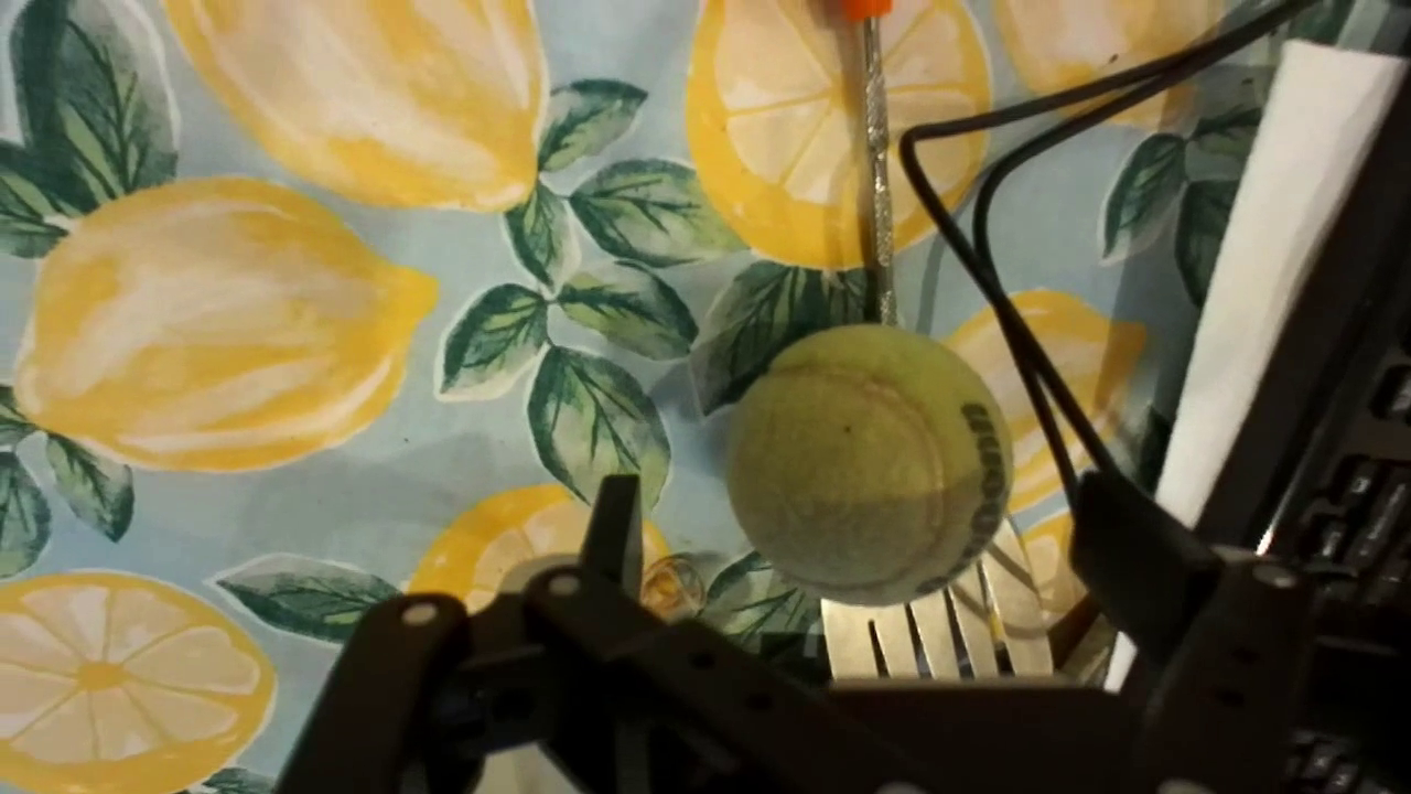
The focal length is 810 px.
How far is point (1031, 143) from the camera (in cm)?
20.7
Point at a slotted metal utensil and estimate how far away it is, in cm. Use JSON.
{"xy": [937, 629], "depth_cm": 23.4}
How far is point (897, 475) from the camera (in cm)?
16.1
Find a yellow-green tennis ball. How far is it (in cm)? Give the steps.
Location: (871, 463)
Edge pixels: (764, 373), (977, 559)
Size in pixels = sqrt((977 - 764)^2 + (559 - 373)^2) = 283 px
True size ≈ 6.0 cm
Distance = focal length * true size / size in pixels = 810 * 6.0 / 283 = 17.2 cm
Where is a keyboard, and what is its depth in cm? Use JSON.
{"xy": [1368, 530], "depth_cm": 23.6}
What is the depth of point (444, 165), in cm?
18.2
